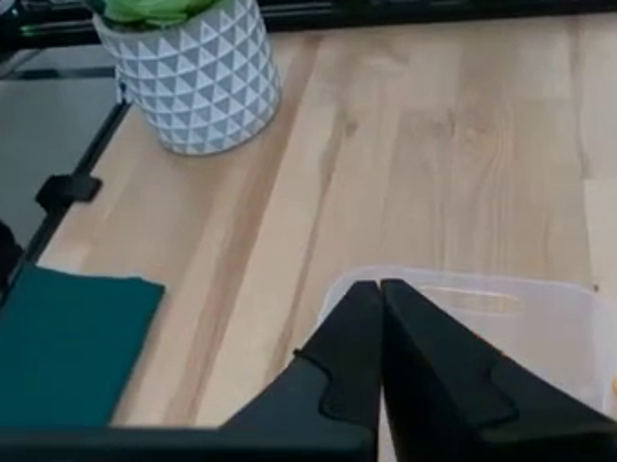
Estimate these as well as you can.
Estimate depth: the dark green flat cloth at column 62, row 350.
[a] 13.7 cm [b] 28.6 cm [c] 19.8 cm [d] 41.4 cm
[d]

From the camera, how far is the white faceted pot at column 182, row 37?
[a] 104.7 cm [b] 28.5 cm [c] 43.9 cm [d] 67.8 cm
[c]

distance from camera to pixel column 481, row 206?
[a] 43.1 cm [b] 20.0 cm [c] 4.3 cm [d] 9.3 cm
[a]

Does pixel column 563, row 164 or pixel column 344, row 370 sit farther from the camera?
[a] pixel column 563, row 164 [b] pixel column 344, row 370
[a]

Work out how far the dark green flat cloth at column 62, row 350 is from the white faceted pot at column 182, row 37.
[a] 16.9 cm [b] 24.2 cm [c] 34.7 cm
[b]

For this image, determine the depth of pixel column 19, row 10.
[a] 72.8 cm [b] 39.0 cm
[a]

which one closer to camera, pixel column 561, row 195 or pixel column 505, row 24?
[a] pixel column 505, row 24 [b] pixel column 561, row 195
[b]

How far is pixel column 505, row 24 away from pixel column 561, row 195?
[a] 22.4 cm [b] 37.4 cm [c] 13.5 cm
[a]

